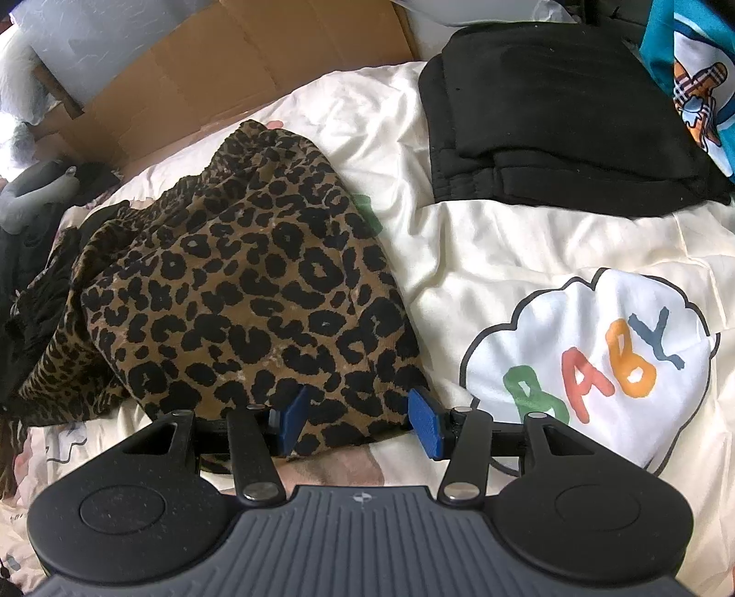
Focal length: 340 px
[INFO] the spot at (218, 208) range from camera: 28.4 centimeters
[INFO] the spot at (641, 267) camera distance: 16.8 centimeters
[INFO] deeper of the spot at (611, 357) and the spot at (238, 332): The spot at (238, 332)
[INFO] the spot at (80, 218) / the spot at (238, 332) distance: 65.8 centimeters
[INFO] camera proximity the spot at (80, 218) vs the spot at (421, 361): The spot at (421, 361)
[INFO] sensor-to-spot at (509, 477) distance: 13.8 centimeters
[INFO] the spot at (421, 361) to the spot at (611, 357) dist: 11.3 centimeters
